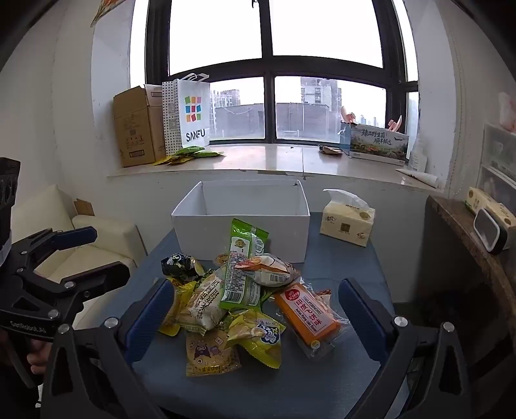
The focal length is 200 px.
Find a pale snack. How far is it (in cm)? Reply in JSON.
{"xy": [271, 271], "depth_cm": 26.7}
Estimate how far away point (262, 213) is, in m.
0.594
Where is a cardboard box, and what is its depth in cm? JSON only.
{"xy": [138, 106], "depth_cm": 67.9}
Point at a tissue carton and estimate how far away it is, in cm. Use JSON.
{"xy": [348, 219], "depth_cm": 44.9}
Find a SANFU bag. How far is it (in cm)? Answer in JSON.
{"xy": [185, 98], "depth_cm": 79.4}
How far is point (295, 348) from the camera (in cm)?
26.0
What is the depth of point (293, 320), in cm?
28.6
